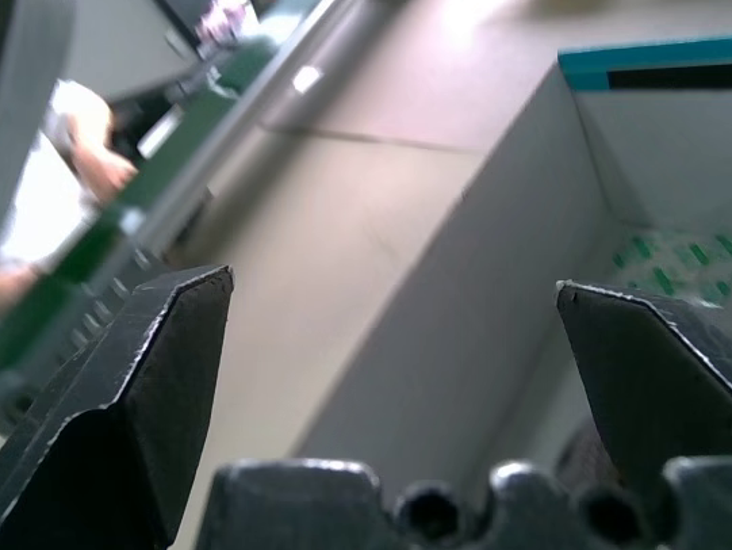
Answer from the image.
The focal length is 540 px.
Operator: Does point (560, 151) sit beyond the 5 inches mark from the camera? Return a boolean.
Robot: true
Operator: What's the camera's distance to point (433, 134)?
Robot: 14.9 inches
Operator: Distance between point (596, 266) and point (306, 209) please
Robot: 7.9 inches
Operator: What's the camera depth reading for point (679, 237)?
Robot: 11.2 inches
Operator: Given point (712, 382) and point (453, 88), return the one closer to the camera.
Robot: point (712, 382)
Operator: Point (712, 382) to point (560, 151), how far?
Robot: 8.7 inches
